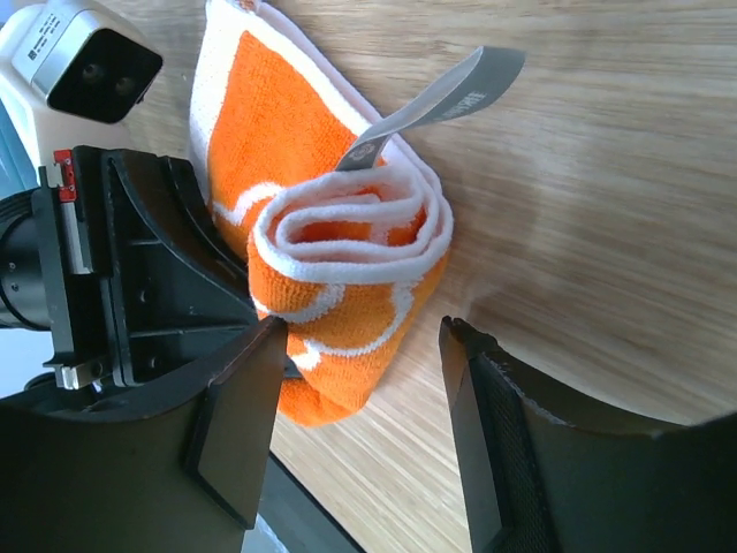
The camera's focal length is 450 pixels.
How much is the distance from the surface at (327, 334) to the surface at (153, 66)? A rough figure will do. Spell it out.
Sixteen centimetres
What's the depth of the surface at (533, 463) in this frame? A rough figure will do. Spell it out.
Seven centimetres
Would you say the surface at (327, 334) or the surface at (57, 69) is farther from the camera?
The surface at (57, 69)
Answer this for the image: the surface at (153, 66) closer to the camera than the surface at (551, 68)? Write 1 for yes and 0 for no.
0
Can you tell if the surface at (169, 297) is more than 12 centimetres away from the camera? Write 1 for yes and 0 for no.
1
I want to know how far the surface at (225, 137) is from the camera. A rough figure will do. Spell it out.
Nineteen centimetres
